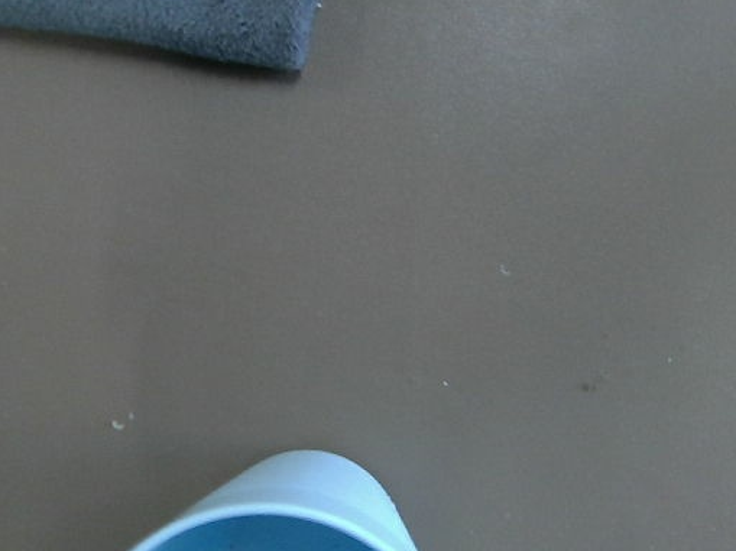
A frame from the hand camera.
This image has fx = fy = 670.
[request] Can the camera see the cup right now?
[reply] yes
